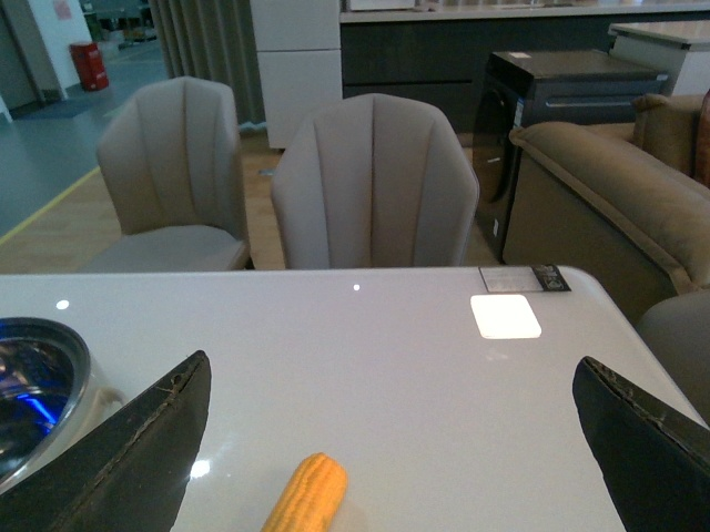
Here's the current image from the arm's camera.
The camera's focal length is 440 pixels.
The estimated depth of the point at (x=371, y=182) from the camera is 1.074 m.
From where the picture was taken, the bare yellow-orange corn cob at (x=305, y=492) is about 0.373 m away.
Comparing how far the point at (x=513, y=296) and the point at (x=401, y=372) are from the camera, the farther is the point at (x=513, y=296).
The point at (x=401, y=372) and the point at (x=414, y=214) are 0.563 m apart.
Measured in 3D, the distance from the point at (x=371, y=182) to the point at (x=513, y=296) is 0.490 m.
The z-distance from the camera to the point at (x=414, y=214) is 1.067 m.
